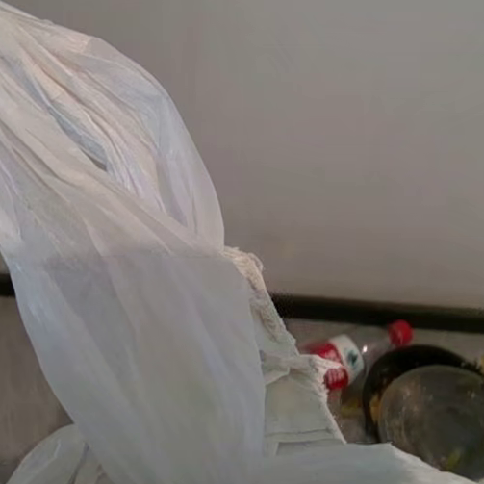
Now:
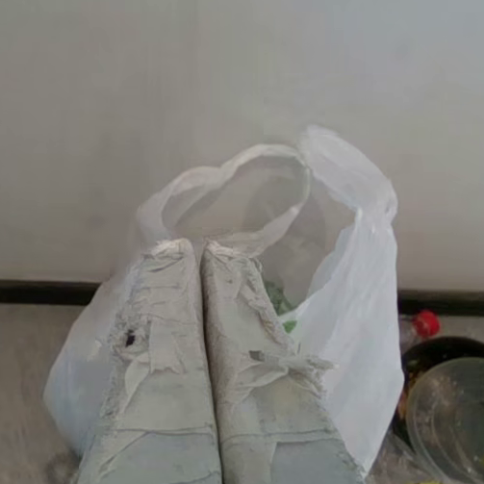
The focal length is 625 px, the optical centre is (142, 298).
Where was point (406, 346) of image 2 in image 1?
[379, 353]
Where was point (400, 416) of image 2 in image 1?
[373, 419]
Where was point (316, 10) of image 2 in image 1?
[308, 28]
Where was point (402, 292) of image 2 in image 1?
[378, 303]
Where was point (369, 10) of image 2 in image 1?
[355, 31]
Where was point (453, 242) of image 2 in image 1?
[428, 256]
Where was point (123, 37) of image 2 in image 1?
[131, 42]
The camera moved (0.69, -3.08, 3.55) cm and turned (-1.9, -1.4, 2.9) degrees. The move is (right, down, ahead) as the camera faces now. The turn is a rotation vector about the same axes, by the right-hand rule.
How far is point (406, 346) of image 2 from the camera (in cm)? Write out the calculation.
In image 1: (379, 353)
Lens distortion: small
Corrected for the turn = (379, 353) rotated by (1.9, 1.4, -2.9) degrees = (398, 320)
Shift in y = 320 − 346 = -26 px
Pixels from centre = 320 − 298 = 22 px
Depth = (focal length × move down − pixels from centre × move ahead) / shift = (625 × (-3.08) − 22 × 3.55) / (-26) = (-1925 − 78.1) / (-26) = -2003.1 / (-26) = 77.0 cm
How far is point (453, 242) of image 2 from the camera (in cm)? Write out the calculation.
In image 1: (428, 256)
Lens distortion: small
Corrected for the turn = (428, 256) rotated by (1.9, 1.4, -2.9) degrees = (445, 219)
Shift in y = 219 − 242 = -23 px
Pixels from centre = 219 − 298 = -79 px
Depth = (focal length × move down − pixels from centre × move ahead) / shift = (625 × (-3.08) − (-79) × 3.55) / (-23) = (-1925 − (-280.45)) / (-23) = -1644.55 / (-23) = 71.5 cm
